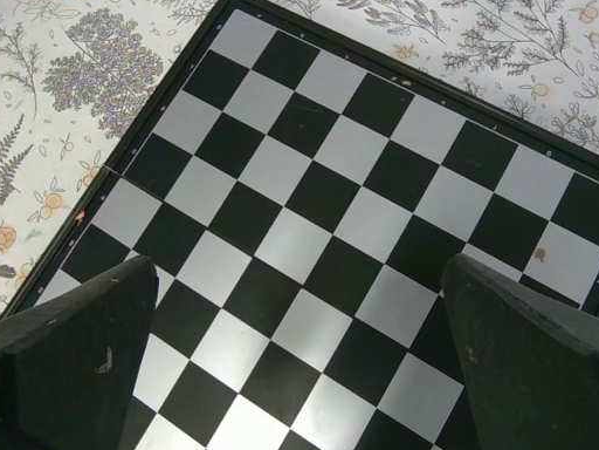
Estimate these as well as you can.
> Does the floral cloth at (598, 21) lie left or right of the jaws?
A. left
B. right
B
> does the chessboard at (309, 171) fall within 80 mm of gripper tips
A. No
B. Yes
A
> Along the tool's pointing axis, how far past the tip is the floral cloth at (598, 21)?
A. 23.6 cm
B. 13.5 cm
A
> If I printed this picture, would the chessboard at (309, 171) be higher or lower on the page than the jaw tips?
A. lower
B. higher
B
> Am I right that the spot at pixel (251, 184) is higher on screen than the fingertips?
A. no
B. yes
B
